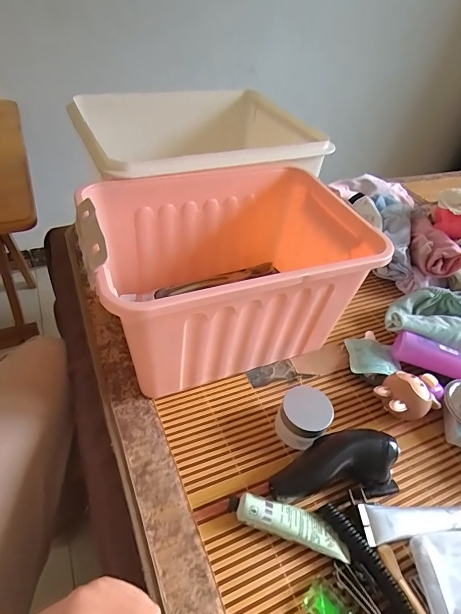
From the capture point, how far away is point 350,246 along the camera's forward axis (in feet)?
1.45

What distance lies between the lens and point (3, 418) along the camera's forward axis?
40.8cm

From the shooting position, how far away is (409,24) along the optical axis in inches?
43.16

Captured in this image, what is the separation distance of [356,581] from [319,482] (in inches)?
3.11

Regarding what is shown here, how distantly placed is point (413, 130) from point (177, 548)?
1651 millimetres

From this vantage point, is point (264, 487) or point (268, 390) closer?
point (264, 487)

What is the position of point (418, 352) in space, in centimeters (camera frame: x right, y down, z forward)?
(23.4, 5.7, 46.8)

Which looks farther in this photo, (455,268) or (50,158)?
(50,158)

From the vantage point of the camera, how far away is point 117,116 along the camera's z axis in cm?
51.3

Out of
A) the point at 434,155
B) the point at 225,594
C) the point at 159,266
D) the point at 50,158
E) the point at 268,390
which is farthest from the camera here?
the point at 434,155

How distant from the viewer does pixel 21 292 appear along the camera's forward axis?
46.41 inches

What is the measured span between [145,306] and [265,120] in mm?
578

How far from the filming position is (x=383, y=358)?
483 millimetres

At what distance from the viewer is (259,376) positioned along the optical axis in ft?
1.51

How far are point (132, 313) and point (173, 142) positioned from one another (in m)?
0.44

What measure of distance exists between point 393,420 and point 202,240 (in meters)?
0.33

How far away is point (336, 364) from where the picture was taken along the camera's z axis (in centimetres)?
48.6

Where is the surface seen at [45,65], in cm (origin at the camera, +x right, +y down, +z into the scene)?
(-28.3, -37.0, 57.3)

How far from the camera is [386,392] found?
419 mm

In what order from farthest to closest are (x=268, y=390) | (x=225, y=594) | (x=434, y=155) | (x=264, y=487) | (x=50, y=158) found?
(x=434, y=155) > (x=50, y=158) > (x=268, y=390) > (x=264, y=487) > (x=225, y=594)

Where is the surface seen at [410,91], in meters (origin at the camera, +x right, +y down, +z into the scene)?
(0.632, -0.756, 1.315)

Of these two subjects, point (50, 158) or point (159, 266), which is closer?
point (159, 266)

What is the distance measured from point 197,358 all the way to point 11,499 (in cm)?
24.6
